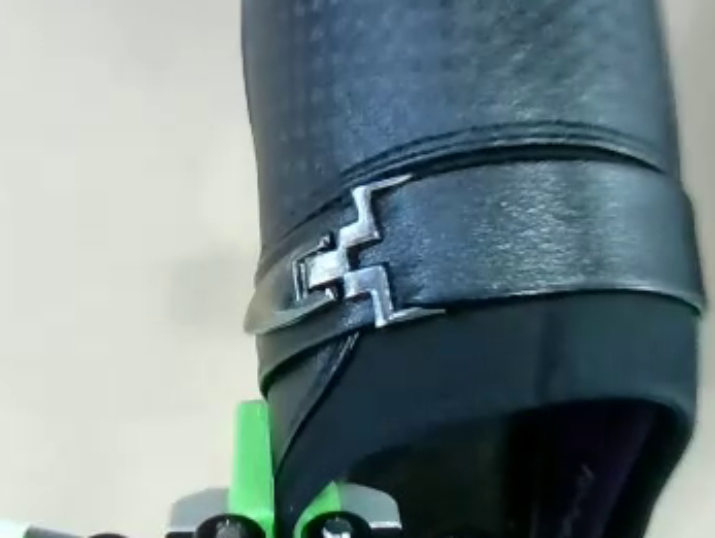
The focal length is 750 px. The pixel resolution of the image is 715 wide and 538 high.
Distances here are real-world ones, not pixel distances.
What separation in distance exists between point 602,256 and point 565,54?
0.103 feet

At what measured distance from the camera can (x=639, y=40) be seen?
0.12m

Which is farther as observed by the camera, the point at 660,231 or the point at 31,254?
the point at 31,254

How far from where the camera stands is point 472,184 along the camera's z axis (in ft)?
0.36

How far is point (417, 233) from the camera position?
11.0cm

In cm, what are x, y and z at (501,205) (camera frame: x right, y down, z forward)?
(2.1, -0.9, 10.8)

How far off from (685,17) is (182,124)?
0.19 m

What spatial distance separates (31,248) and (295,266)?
19.0 centimetres

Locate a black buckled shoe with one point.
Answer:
(472, 102)

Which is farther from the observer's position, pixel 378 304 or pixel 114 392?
pixel 114 392

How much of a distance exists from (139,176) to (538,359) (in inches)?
7.68

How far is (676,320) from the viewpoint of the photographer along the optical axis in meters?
0.11

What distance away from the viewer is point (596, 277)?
10.6 cm

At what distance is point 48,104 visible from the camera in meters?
0.25

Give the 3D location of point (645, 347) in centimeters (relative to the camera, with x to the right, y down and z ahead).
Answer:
(4.4, 1.2, 10.9)

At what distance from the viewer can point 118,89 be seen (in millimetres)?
252

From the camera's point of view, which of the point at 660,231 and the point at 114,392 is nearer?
the point at 660,231

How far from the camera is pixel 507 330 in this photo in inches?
4.18
